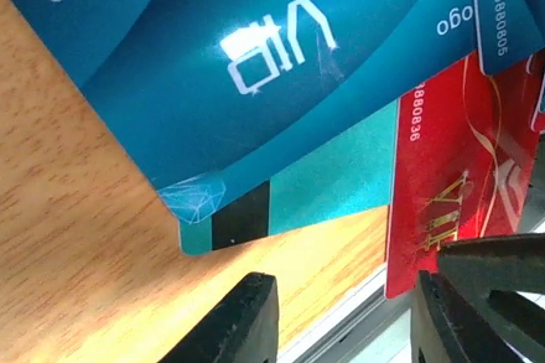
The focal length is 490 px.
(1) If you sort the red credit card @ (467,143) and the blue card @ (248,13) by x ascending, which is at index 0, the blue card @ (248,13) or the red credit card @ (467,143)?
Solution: the blue card
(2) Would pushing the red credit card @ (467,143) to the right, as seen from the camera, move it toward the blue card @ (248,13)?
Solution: no
